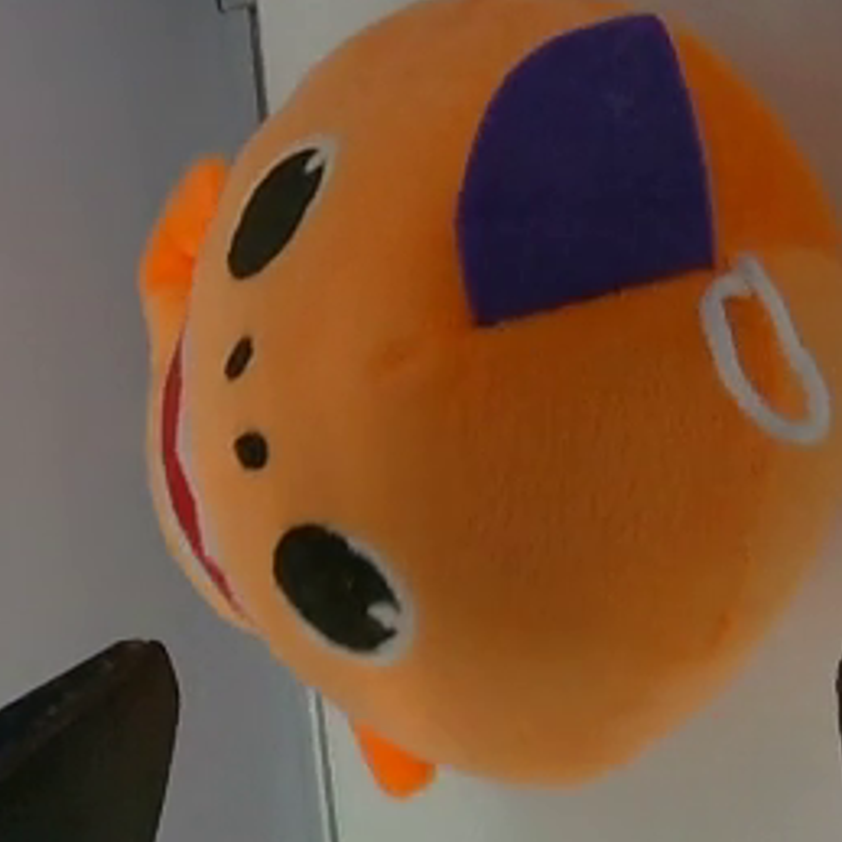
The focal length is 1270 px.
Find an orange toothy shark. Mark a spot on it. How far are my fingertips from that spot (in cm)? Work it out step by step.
Where the fingertips would meet: pixel (502, 670), depth ≈ 14.9 cm
Orange toothy shark: pixel (502, 323), depth ≈ 13.7 cm
Ahead = object depth − fingertip depth = 13.7 − 14.9 = -1.2 cm
Right of the fingertips ≈ 0.0 cm
Down from the fingertips ≈ -3.9 cm
Total distance = √(ahead² + right² + down²) = √((-1.2)² + 0.0² + (-3.9)²) = 4.1 cm
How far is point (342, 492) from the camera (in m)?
0.14
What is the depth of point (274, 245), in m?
0.16
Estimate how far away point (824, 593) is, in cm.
21.5
